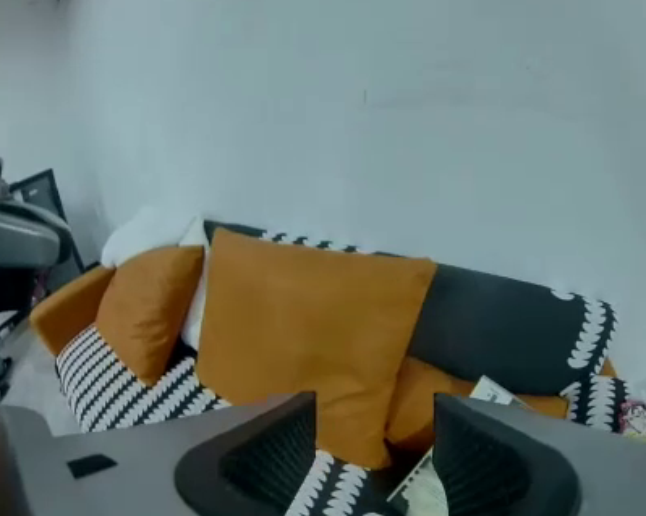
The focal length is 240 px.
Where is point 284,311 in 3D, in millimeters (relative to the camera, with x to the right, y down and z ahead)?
(-72, 96, 445)

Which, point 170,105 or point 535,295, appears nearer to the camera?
point 535,295

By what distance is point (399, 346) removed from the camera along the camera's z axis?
36.0 cm

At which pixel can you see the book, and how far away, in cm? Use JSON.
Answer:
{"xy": [425, 490], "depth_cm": 25.2}

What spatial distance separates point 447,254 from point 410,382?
25.4 cm

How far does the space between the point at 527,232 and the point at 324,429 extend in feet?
1.647

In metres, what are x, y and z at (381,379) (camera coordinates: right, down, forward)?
(0.088, 0.195, 0.356)

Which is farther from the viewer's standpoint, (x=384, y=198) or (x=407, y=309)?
(x=384, y=198)

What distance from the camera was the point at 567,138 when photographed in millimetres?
240

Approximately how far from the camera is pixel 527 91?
0.250 m

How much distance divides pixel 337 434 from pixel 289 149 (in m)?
0.574

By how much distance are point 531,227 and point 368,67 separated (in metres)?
0.400

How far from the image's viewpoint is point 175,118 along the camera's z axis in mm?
688

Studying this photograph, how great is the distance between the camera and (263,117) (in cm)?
52.5

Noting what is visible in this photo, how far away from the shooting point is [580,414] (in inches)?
8.69

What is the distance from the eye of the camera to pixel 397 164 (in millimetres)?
418

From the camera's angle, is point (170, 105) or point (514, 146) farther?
point (170, 105)

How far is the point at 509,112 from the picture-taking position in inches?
11.01
